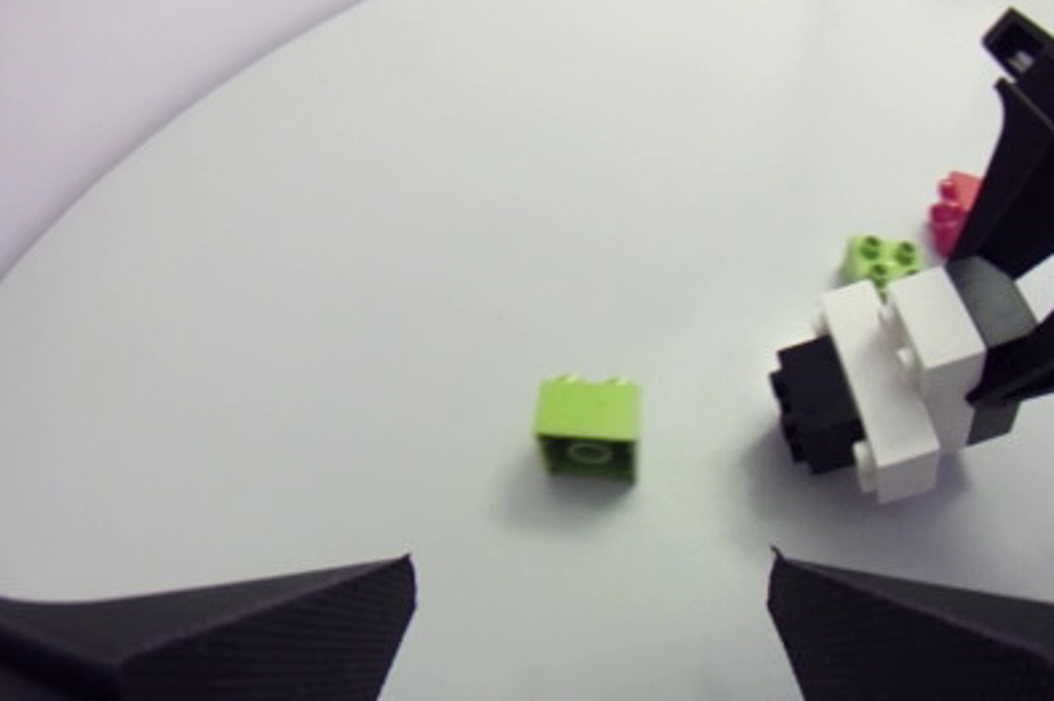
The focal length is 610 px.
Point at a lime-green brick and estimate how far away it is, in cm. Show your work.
Position in the image: (589, 408)
Edges: (537, 422), (638, 431)
Apparent span = √((638 - 537)² + (431 - 422)²) = 101 px
True span ≈ 3.0 cm
Depth = focal length × true span / apparent span = 610 × 3.0 / 101 = 18.1 cm
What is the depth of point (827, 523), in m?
0.190
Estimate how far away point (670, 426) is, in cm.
21.2
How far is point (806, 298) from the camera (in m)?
0.238
